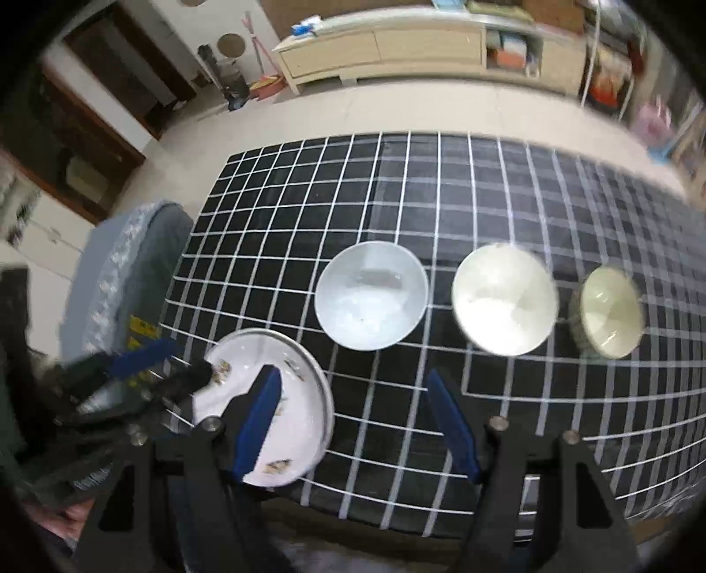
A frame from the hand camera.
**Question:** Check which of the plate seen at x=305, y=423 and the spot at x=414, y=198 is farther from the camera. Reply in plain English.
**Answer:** The spot at x=414, y=198 lies farther out.

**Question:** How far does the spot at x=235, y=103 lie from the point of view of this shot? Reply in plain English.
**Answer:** It's about 152.1 centimeters away.

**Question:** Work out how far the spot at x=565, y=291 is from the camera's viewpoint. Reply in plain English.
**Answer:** I'd estimate 25.7 centimeters.

